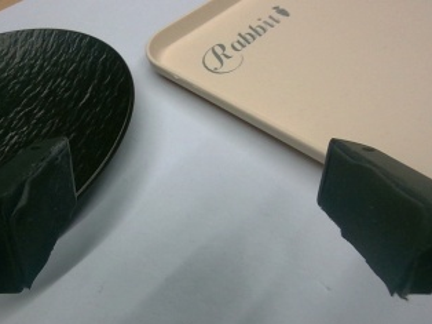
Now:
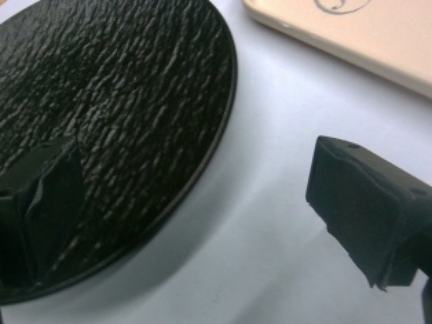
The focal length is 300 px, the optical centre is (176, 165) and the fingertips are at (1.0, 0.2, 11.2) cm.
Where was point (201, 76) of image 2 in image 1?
[106, 110]
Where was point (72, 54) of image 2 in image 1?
out of view
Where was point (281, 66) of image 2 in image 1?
[174, 108]
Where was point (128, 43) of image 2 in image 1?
[51, 82]
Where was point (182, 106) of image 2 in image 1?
[88, 133]
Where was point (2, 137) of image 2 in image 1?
out of view
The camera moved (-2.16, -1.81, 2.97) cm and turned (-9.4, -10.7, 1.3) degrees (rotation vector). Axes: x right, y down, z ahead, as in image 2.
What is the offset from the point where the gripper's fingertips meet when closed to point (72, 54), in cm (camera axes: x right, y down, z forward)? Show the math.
Match in image 1: out of view, so can't triangulate
Estimated depth ≈ 21.1 cm
Right of the camera = (x − centre x) × depth ÷ focal length = (72 − 176) × 21.1 ÷ 300 = -7.3 cm
Down from the camera = (y − centre y) × depth ÷ focal length = (54 − 165) × 21.1 ÷ 300 = -7.8 cm
From the fingertips = (right, down, depth) − fingertips = (-7.3, -7.8, 21.1) − (1.0, 0.2, 11.2) = (-8.3, -8.0, 9.9) cm
Between the fingers? no
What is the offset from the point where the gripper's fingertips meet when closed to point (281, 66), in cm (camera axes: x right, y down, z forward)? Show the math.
Match in image 1: (174, 108)
Lens distortion: small
Corrected for the turn = (174, 108) rotated by (9.4, 10.7, -1.3) degrees = (230, 53)
Parallax in x = 230 − 281 = -51 px
Pixels from centre = 230 − 176 = 54 px
Depth = (focal length × move right − pixels from centre × move ahead) ÷ parallax = (300 × (-2.16) − 54 × 2.97) ÷ (-51) = (-648 − 160.38) ÷ (-51) = -808.38 ÷ (-51) = 15.9 cm
Right of the camera = (x − centre x) × depth ÷ focal length = (281 − 176) × 15.9 ÷ 300 = 5.6 cm
Down from the camera = (y − centre y) × depth ÷ focal length = (66 − 165) × 15.9 ÷ 300 = -5.2 cm
From the fingertips = (right, down, depth) − fingertips = (5.6, -5.2, 15.9) − (1.0, 0.2, 11.2) = (4.6, -5.4, 4.7) cm
Between the fingers? no
